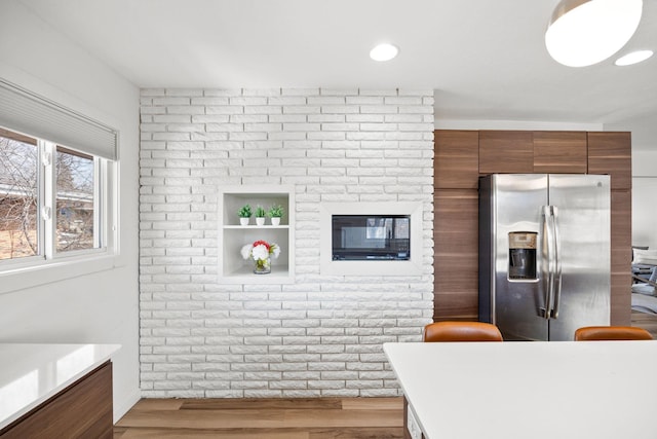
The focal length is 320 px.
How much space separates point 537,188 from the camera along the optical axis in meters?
2.63

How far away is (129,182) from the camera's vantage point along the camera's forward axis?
2361 mm

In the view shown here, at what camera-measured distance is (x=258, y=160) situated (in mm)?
2477

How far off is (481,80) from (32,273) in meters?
2.94

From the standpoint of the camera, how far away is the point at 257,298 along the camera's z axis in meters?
2.48

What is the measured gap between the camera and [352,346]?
97.9 inches

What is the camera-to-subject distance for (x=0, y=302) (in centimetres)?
142

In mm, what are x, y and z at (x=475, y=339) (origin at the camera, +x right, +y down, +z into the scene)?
(742, 605, 1624)

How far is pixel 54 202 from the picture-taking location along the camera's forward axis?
178 centimetres

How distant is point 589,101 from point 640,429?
2.81 metres

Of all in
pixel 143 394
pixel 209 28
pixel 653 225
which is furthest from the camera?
pixel 653 225

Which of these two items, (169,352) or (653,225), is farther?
(653,225)

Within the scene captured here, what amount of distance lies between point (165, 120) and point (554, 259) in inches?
128

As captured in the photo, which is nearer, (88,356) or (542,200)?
(88,356)

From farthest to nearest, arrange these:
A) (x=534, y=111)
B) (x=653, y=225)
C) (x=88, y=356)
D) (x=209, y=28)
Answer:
(x=653, y=225) → (x=534, y=111) → (x=209, y=28) → (x=88, y=356)

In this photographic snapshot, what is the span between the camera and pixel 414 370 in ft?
3.93

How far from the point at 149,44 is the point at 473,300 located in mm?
3087

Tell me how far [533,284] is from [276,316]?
2.07 meters

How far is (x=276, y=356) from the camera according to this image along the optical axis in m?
2.48

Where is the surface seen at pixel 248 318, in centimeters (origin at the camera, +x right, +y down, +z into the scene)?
(-61, 76, 248)

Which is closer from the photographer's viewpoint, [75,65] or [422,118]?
[75,65]

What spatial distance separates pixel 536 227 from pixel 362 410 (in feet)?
6.45

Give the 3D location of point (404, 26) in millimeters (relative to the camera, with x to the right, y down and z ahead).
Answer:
(400, -1010, 1688)
